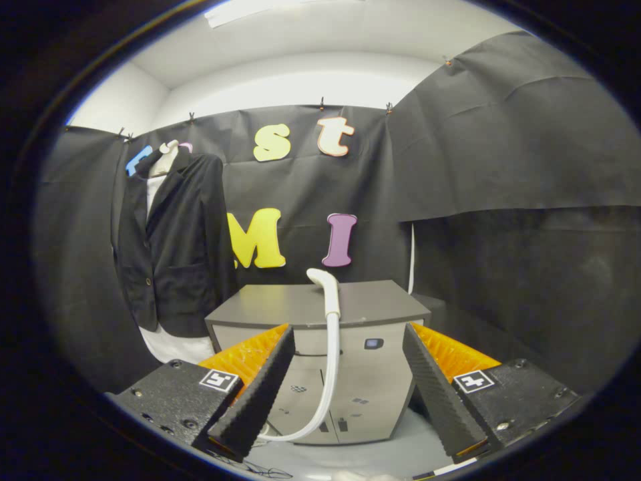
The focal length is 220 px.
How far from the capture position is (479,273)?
60.1 centimetres

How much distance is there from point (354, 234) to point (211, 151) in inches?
39.29

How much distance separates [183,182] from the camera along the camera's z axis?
0.547 m

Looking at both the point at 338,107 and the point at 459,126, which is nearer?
the point at 459,126

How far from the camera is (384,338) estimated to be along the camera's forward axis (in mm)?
451

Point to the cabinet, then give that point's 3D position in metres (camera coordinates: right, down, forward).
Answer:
(316, 314), at (-0.015, 0.200, 0.485)

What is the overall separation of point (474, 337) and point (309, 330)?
65.7cm

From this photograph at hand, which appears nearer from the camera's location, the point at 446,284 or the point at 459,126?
the point at 459,126

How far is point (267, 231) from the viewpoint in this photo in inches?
41.29

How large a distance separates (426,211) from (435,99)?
561 mm

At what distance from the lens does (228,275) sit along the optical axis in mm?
654

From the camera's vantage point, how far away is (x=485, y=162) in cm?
44.0

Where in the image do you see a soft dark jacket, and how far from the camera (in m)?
[177, 240], 0.527 m

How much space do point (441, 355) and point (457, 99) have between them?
827mm

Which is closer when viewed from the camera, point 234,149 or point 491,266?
point 491,266

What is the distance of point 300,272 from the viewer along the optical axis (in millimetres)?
1094

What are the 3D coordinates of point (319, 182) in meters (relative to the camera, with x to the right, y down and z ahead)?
(-0.012, -0.345, 1.077)

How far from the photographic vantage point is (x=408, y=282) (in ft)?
3.562

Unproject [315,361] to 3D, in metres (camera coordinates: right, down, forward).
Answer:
(-0.025, 0.343, 0.455)
